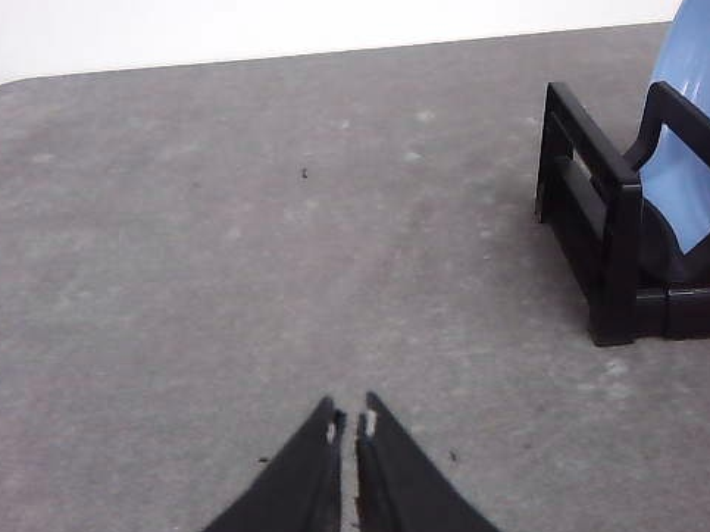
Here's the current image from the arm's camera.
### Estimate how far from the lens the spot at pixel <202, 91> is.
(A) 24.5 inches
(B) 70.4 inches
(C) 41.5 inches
(A) 24.5 inches

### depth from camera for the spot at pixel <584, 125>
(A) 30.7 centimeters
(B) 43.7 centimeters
(A) 30.7 centimeters

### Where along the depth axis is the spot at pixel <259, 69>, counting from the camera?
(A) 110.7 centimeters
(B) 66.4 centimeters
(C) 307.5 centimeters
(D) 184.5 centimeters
(B) 66.4 centimeters

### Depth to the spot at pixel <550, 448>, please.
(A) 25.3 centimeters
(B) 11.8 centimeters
(A) 25.3 centimeters

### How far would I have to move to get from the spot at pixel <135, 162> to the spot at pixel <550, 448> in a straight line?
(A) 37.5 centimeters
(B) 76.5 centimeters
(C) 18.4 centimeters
(A) 37.5 centimeters

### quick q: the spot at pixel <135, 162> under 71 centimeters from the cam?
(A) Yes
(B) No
(A) Yes

